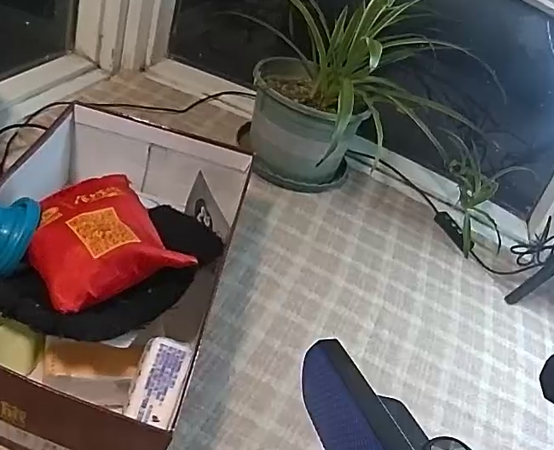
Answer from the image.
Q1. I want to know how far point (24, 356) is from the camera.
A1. About 0.340 metres.

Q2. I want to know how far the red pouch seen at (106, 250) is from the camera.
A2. About 0.308 metres.

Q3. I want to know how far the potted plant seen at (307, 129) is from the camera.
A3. About 0.603 metres.

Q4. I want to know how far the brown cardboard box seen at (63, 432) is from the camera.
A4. About 0.270 metres.

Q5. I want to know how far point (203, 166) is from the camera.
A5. About 0.508 metres.

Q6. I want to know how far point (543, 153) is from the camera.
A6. About 0.690 metres.

